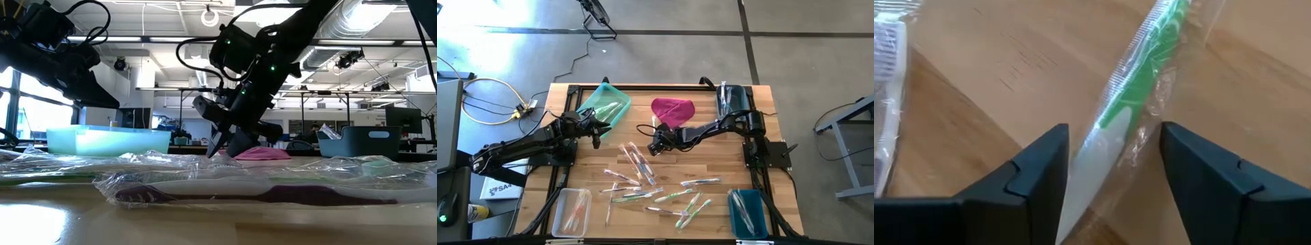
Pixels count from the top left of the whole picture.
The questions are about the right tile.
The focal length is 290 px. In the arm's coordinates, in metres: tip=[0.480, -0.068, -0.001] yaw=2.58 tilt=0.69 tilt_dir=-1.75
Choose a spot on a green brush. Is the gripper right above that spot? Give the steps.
Green brush: pixel (1154, 56)
Going straight down, the gripper lands at: (1120, 131)
Gap right in the picture ≈ 0.014 m
Gap up in the picture ≈ 0.029 m
Picture right, in the arm's axes = (cos(yaw), sin(yaw)) = (cos(2.58), sin(2.58)) = (-0.846, 0.533)
Picture up, in the arm's axes = (-sin(yaw), cos(yaw)) = (-0.533, -0.846)
Move = gap right * picture right + gap up * picture up = 0.014 * (-0.846, 0.533) + 0.029 * (-0.533, -0.846) = (-0.027, -0.017) m
Target = tip + move = (0.480, -0.068) + (-0.027, -0.017) = (0.453, -0.085) m
Length of the move = sqrt((-0.027)^2 + (-0.017)^2) = 0.032 m
Lined up (within 0.02 m)? 0.032 >= 0.02, so no
